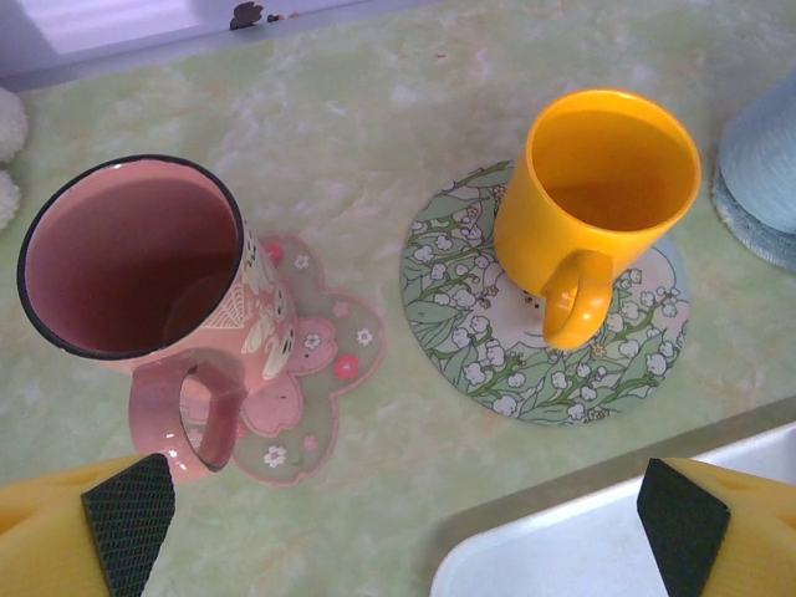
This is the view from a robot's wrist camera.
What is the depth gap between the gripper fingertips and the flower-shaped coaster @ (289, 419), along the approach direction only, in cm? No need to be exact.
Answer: 14 cm
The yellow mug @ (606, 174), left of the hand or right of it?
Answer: right
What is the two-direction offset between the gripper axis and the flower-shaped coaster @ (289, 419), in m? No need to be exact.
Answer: left: 0.07 m and down: 0.13 m
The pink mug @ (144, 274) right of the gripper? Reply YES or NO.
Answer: NO
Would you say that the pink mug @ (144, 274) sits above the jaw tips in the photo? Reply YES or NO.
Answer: YES
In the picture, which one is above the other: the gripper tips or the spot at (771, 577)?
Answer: the gripper tips
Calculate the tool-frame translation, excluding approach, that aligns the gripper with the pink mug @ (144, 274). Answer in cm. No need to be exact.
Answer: left: 14 cm and down: 4 cm
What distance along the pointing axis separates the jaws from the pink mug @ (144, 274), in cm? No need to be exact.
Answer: 16 cm
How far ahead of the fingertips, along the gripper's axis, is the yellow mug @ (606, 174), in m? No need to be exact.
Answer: 0.21 m
